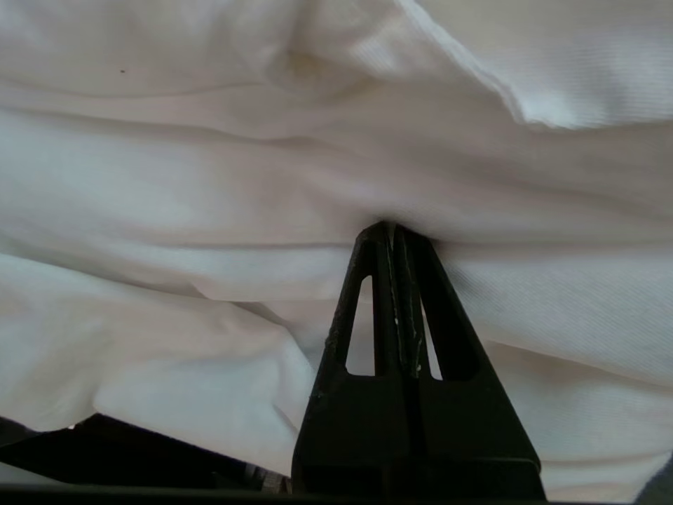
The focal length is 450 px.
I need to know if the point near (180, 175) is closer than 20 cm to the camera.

yep

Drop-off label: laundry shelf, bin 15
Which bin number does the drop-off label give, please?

The label gives bin 15.

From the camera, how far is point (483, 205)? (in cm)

I'd say 10 cm.

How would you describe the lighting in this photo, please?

The lighting is soft and rather dim, with gentle shadows in the folds.

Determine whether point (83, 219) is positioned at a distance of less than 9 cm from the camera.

nope

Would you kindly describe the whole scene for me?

Pale, wrinkled fabric fills most of the view, with soft folds running across it. A black, tapered gripper with slotted openings reaches up from the bottom edge and its tip is against the cloth. Some dark areas show at the lower corners.

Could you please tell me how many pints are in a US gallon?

Eight pints.

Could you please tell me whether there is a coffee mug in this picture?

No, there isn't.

